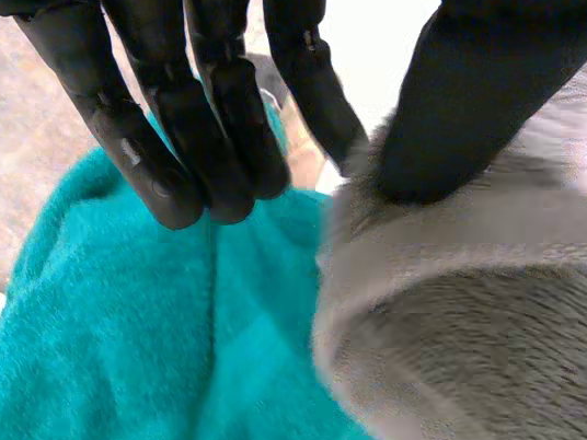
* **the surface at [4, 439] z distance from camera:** 0.190 meters
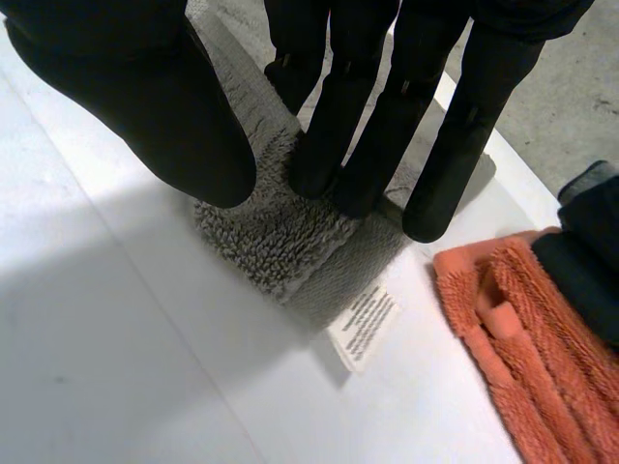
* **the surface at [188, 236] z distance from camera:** 0.140 meters
